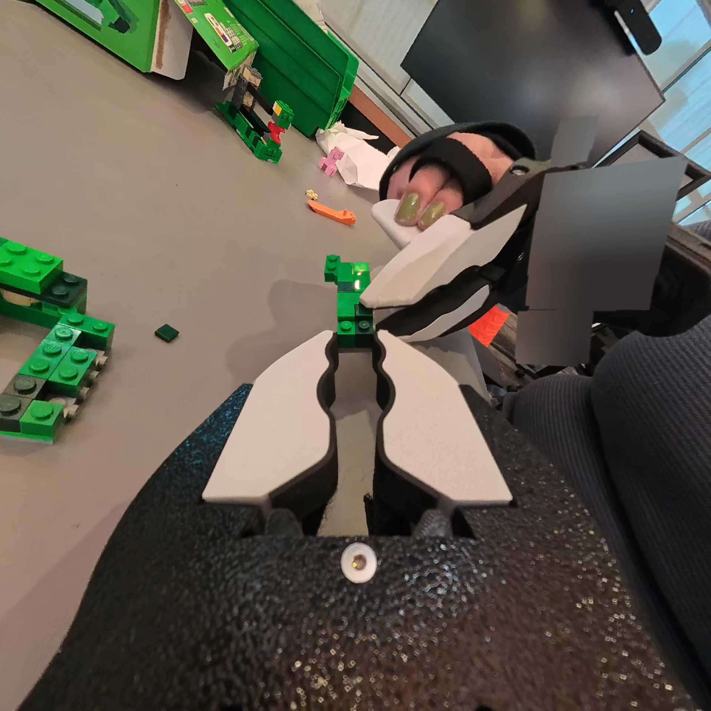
Camera-to-surface at column 87, row 392 range in m? Reply in plain English.
Answer: The surface at column 87, row 392 is at a depth of 0.123 m.
depth check: the surface at column 91, row 407 vs the surface at column 707, row 708, which is farther
Reply in plain English.
Answer: Out of the surface at column 91, row 407 and the surface at column 707, row 708, the one further from the camera is the surface at column 707, row 708.
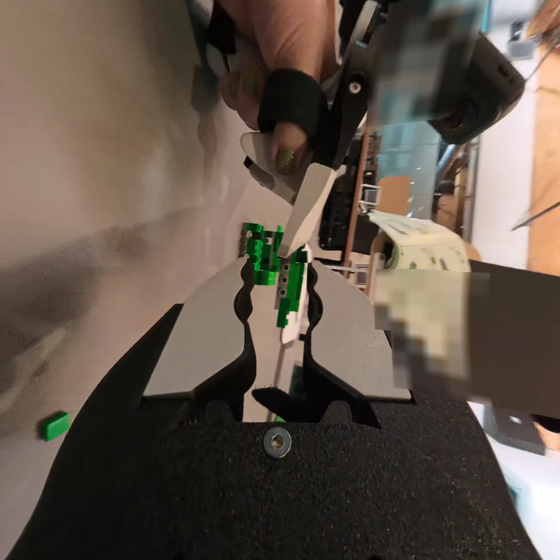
Camera-to-surface at column 540, row 339 range in m? Reply in plain English.
Answer: The surface at column 540, row 339 is at a depth of 0.479 m.
depth check: the surface at column 13, row 46 vs the surface at column 141, row 119, which is farther
Reply in plain English.
Answer: Out of the surface at column 13, row 46 and the surface at column 141, row 119, the one further from the camera is the surface at column 141, row 119.
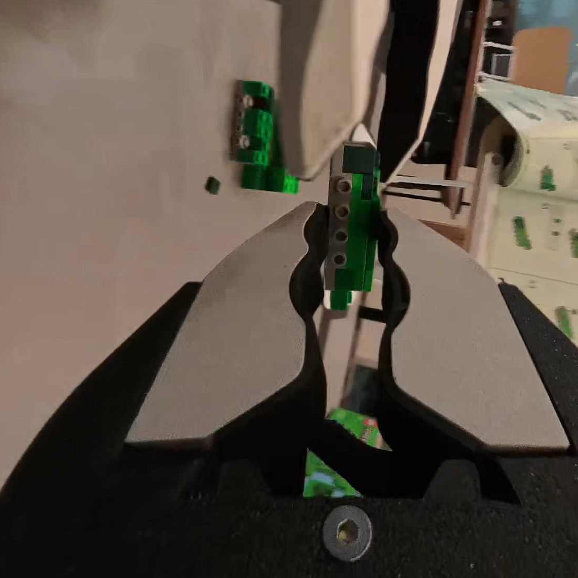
Camera-to-surface at column 193, row 104 range in m? Reply in plain English.
Answer: The surface at column 193, row 104 is at a depth of 0.218 m.
depth check: the surface at column 99, row 53 vs the surface at column 545, row 493, which is farther
Reply in plain English.
Answer: Out of the surface at column 99, row 53 and the surface at column 545, row 493, the one further from the camera is the surface at column 99, row 53.
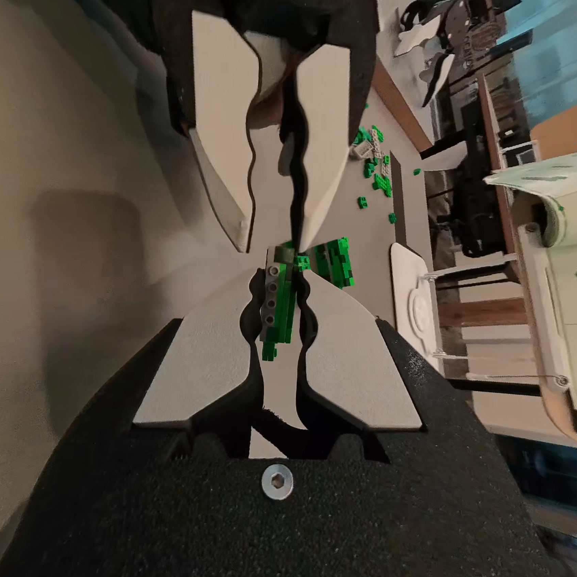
Camera-to-surface at column 203, row 0 range in m? Reply in plain English.
Answer: The surface at column 203, row 0 is at a depth of 0.104 m.
depth check: the surface at column 182, row 375 vs the surface at column 85, row 350, which is farther
Reply in plain English.
Answer: Out of the surface at column 182, row 375 and the surface at column 85, row 350, the one further from the camera is the surface at column 85, row 350.
